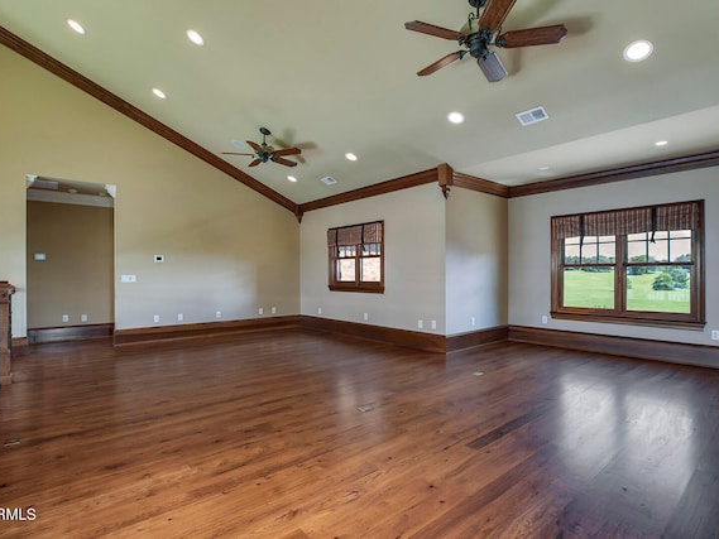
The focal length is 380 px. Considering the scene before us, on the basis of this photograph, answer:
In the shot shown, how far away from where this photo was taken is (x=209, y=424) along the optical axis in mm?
3159

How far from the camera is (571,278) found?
6296mm

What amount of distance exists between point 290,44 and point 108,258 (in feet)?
19.9

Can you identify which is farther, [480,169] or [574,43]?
[480,169]

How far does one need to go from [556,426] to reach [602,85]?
326 cm

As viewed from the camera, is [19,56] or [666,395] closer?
[666,395]

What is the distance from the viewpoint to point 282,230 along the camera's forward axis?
8740 millimetres

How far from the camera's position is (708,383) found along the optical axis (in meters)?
4.21

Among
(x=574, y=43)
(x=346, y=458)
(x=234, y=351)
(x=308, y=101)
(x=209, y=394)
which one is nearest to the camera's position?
(x=346, y=458)

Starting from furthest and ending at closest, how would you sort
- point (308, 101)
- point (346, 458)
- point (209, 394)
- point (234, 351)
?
point (234, 351)
point (308, 101)
point (209, 394)
point (346, 458)

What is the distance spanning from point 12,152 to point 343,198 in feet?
17.7

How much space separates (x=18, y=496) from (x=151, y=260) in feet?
17.9

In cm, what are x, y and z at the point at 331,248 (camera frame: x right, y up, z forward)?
(-60, 46, 811)

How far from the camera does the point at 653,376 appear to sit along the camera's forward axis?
4507 mm

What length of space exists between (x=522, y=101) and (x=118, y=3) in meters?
4.88

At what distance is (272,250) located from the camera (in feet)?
28.1

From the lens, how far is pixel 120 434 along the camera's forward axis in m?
2.97

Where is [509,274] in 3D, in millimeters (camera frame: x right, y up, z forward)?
(2840, -95, 7046)

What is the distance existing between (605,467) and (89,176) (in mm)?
7950

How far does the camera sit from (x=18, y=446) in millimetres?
2754

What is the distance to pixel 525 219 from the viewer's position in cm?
687

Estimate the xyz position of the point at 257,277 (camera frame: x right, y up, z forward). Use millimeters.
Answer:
(-2249, -167, 8310)
